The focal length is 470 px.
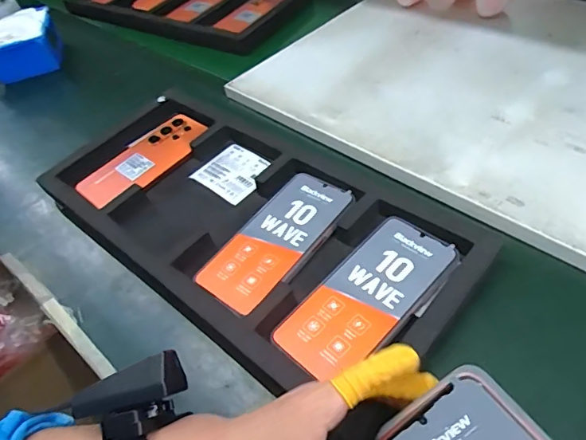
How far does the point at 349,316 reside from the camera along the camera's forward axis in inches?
15.63

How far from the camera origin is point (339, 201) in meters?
0.484

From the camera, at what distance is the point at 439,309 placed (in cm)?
38.0

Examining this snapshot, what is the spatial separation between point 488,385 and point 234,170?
0.389 metres

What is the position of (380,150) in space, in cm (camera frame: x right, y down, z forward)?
(10.0, -7.9, 53.1)

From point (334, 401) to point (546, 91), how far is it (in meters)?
0.480

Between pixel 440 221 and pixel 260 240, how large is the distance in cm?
17.5

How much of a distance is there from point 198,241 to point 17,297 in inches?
27.76

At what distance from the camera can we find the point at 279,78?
0.675 metres

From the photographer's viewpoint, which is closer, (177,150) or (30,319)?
(177,150)

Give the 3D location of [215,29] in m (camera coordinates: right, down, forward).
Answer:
(-0.139, -0.341, 0.838)

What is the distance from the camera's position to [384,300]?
401 millimetres

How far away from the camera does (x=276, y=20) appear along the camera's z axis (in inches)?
32.82

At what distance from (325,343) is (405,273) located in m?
0.096

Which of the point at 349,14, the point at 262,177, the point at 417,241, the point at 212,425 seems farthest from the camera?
the point at 349,14

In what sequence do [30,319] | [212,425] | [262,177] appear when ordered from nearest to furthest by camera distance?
[212,425], [262,177], [30,319]

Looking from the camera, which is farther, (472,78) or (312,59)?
(312,59)

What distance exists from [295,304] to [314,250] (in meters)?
0.064

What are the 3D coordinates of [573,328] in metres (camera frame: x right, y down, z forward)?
(0.227, 0.088, 0.378)

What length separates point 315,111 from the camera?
1.955 feet

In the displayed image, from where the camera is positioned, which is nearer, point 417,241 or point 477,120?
point 417,241

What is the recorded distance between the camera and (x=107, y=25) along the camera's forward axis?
0.915 meters

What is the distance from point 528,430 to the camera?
0.246 meters
